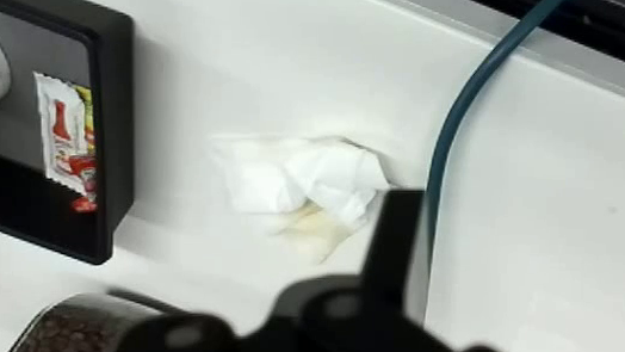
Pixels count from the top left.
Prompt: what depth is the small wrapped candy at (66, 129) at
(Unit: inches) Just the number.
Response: 23.6

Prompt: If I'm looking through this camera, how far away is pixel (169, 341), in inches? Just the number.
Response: 4.4

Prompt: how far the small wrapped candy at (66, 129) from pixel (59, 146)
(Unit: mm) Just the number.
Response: 19

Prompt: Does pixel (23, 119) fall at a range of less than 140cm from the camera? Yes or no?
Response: Yes.

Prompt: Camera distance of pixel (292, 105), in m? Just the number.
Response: 0.528

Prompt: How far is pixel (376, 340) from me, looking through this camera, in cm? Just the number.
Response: 11.0

